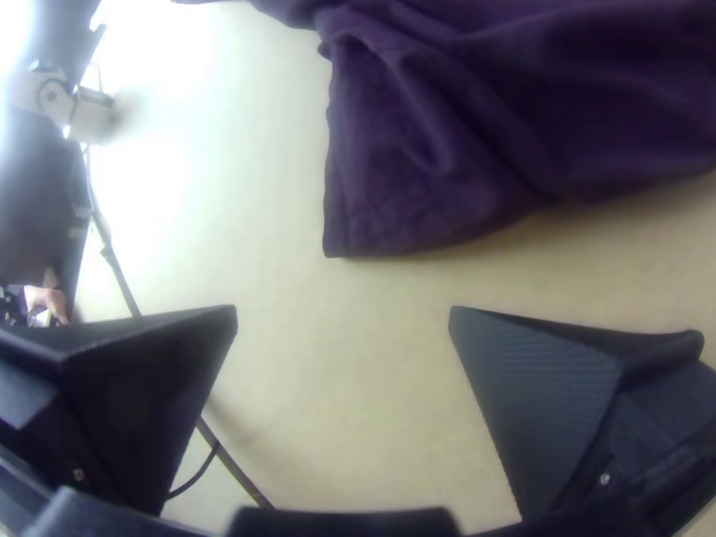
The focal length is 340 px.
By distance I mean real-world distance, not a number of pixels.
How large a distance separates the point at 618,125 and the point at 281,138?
0.187m

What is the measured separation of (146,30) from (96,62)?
0.230m

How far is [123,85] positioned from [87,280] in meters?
0.277

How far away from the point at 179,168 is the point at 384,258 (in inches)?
7.78

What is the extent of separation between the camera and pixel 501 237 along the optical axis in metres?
0.148

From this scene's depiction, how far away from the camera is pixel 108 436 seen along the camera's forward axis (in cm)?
4.7

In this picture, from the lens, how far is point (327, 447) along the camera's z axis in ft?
0.647

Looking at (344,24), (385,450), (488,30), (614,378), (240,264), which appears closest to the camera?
(614,378)

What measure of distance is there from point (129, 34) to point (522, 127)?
54.7 cm

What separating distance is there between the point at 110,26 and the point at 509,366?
2.487 ft

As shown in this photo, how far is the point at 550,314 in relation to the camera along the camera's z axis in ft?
0.458

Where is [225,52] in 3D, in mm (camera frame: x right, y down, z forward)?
(-111, -178, 227)

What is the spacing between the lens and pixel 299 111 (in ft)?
0.638

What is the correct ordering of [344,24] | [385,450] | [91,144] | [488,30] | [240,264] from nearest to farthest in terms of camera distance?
[488,30] → [344,24] → [385,450] → [240,264] → [91,144]

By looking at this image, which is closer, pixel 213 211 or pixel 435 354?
pixel 435 354

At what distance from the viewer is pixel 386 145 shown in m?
0.136

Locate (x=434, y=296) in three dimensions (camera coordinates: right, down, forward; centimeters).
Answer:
(3.7, 1.4, 16.5)

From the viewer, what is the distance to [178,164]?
0.253 metres

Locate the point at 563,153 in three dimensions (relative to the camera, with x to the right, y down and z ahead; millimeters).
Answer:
(77, -40, 105)

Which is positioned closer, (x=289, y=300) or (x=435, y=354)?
(x=435, y=354)

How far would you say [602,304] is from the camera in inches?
5.04

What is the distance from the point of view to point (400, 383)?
0.174 meters

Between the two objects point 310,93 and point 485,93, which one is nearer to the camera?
point 485,93
